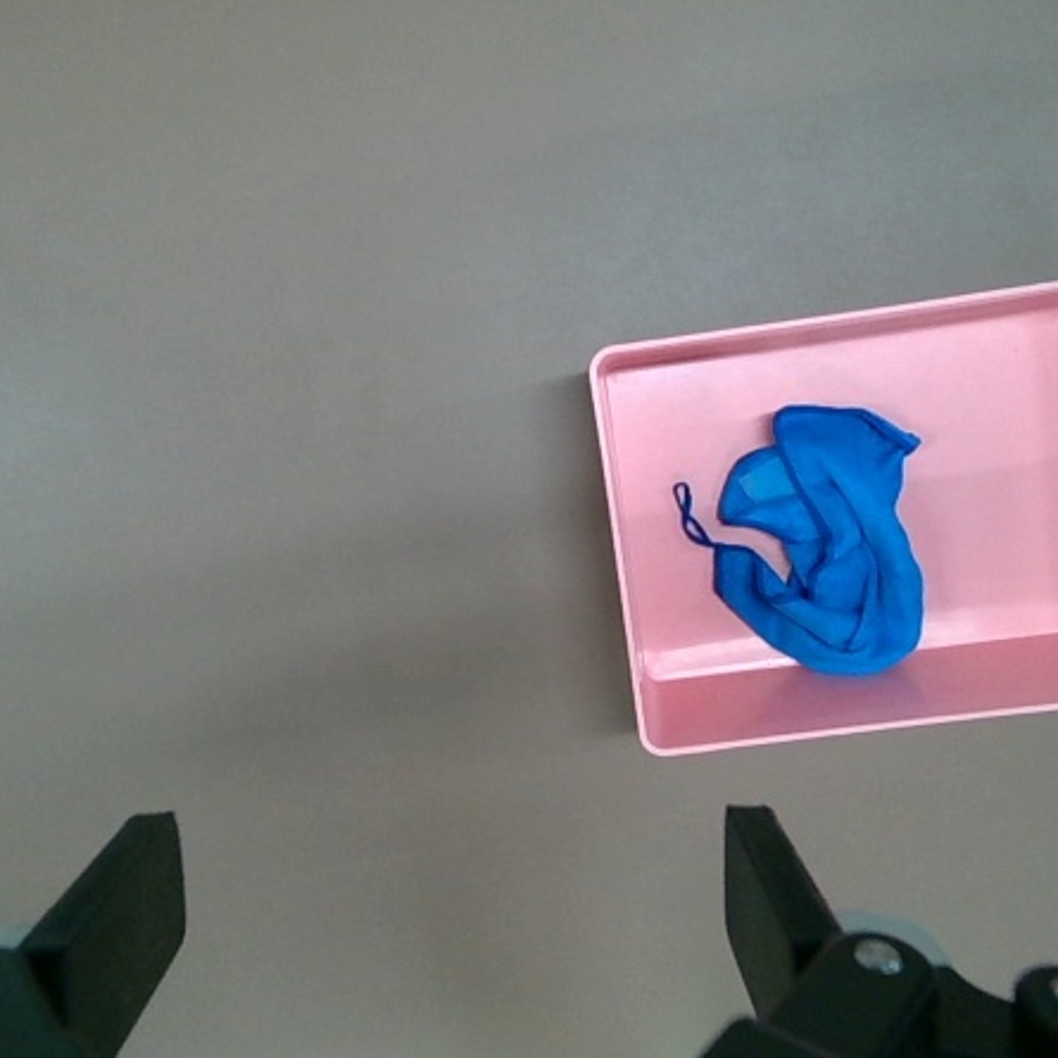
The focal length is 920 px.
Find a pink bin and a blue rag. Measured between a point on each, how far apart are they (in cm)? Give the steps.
Pink bin: at (1044, 393), depth ≈ 59.5 cm
Blue rag: at (823, 488), depth ≈ 58.4 cm
Offset across the image ≈ 16.1 cm
Depth offset = 59.5 - 58.4 = 1.1 cm
Straight-line distance = √(offset across the image² + depth offset²) = √(16.1² + 1.1²) = 16.1 cm
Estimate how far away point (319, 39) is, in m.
0.604
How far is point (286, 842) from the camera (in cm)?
67.9
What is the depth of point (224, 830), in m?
0.681
